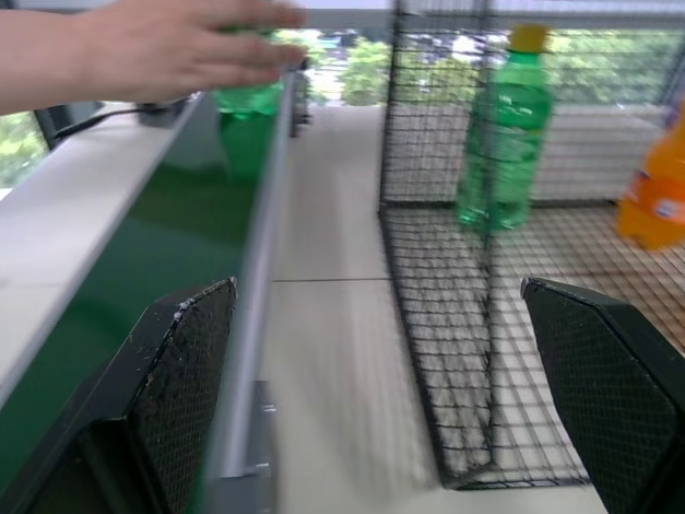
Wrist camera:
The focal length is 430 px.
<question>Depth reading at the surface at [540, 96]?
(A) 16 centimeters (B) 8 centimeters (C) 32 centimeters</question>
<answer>(C) 32 centimeters</answer>
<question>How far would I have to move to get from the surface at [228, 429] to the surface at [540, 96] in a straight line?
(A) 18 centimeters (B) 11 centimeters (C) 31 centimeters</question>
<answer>(C) 31 centimeters</answer>
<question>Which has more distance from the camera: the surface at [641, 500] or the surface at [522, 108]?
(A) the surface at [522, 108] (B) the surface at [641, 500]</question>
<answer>(A) the surface at [522, 108]</answer>
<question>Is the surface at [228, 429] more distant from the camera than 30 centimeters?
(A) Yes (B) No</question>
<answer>(B) No</answer>
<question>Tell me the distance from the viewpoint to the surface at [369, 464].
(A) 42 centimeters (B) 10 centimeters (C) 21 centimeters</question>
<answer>(C) 21 centimeters</answer>
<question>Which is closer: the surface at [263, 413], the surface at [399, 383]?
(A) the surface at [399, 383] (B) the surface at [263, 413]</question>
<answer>(B) the surface at [263, 413]</answer>
